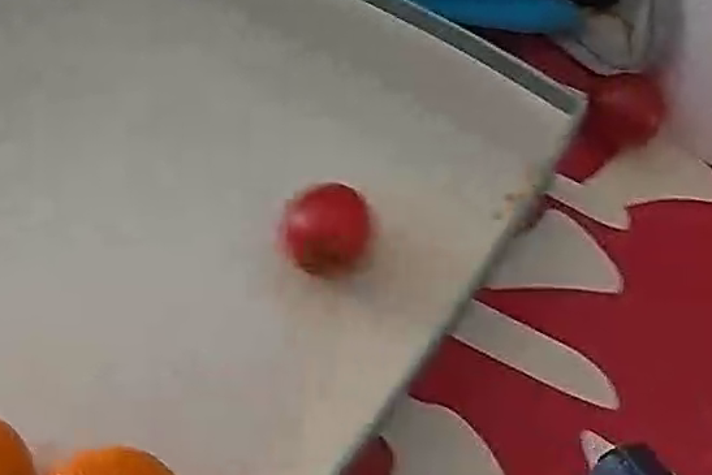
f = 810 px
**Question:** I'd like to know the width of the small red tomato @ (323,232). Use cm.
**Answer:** 2.2 cm

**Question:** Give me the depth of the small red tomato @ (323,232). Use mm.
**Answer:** 193 mm

